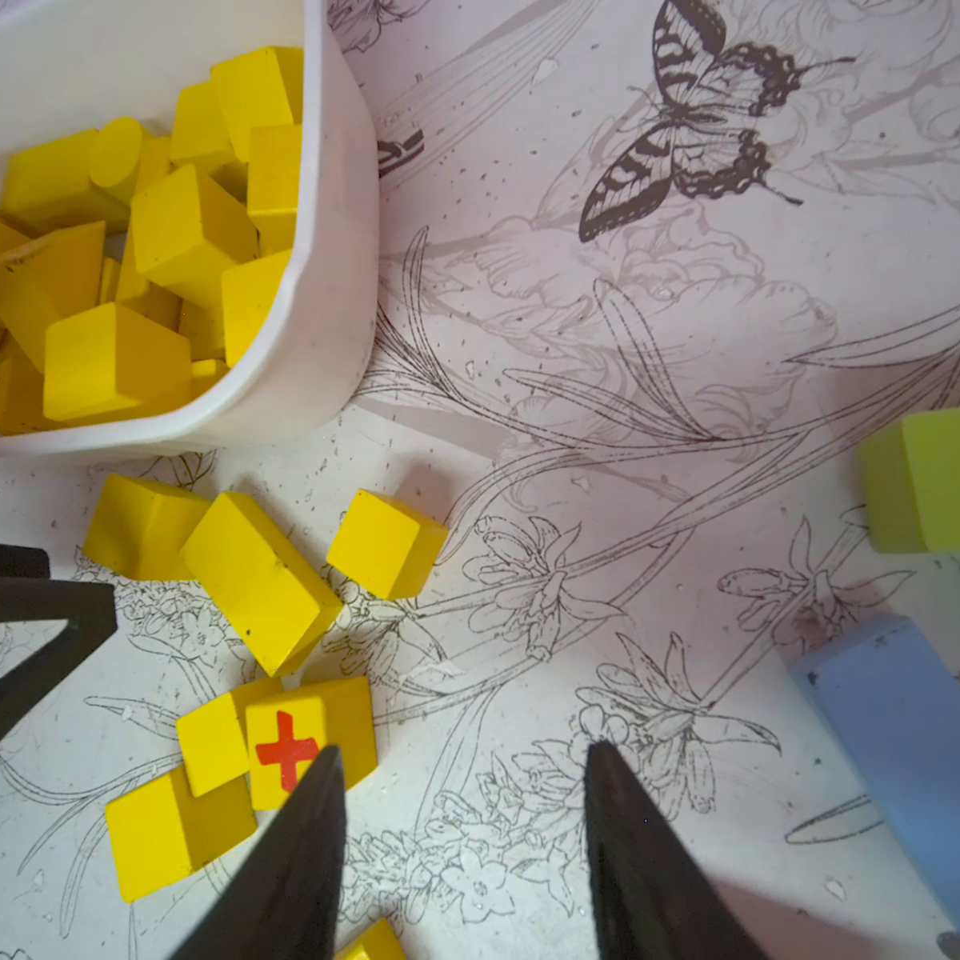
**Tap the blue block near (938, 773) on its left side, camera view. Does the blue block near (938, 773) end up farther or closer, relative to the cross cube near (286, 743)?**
Farther.

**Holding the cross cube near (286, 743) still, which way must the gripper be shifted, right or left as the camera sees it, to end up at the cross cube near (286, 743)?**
Left.

